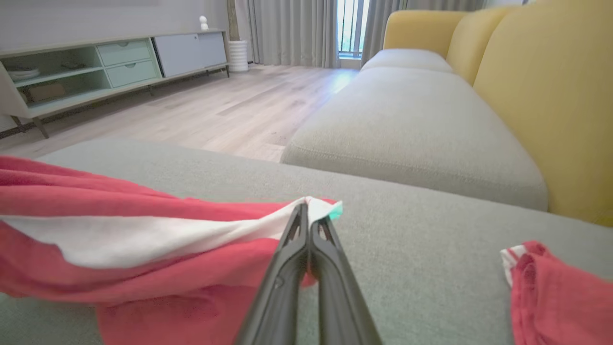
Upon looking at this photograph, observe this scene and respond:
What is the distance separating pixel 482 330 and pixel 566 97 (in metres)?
0.59

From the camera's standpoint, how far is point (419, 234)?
25.3 centimetres

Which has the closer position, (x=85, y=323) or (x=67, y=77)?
(x=85, y=323)

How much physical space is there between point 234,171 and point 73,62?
208.6 centimetres

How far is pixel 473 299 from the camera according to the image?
0.19 meters

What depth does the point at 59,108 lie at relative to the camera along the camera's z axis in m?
1.42

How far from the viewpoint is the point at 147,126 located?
1.54 metres

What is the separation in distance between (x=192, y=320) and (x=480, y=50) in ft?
5.36

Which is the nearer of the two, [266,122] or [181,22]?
[266,122]

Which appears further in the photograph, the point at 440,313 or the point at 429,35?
the point at 429,35

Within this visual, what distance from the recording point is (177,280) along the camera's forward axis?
157 mm

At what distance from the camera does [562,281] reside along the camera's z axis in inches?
6.32

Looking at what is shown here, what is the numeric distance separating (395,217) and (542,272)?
13.4 centimetres

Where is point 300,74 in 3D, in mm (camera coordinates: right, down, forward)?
(-85, -1453, 2930)

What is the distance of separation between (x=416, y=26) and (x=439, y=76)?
147.5 cm

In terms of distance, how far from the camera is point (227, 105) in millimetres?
1890

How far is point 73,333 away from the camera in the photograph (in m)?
0.17

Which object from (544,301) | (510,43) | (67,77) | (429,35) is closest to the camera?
(544,301)

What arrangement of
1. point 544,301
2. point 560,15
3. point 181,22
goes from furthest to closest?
point 181,22
point 560,15
point 544,301

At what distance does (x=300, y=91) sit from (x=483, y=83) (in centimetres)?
159.8

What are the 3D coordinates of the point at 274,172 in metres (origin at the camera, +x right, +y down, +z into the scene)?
(-0.052, -0.031, 0.374)

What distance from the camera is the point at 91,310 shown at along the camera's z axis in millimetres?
181

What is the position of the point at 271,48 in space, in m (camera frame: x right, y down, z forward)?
(-0.532, -2.119, 3.457)
